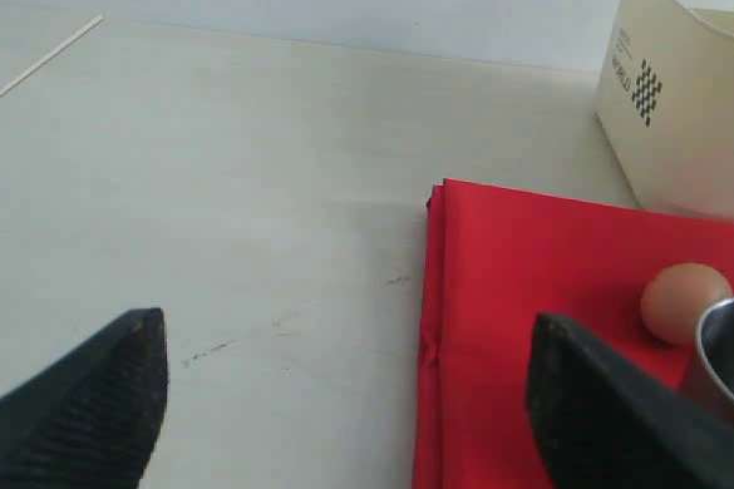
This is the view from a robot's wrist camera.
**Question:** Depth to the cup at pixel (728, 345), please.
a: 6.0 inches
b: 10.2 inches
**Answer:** b

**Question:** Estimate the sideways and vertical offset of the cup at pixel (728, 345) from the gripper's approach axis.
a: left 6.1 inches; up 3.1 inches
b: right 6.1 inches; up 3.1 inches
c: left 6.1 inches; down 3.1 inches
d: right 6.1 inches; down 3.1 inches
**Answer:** d

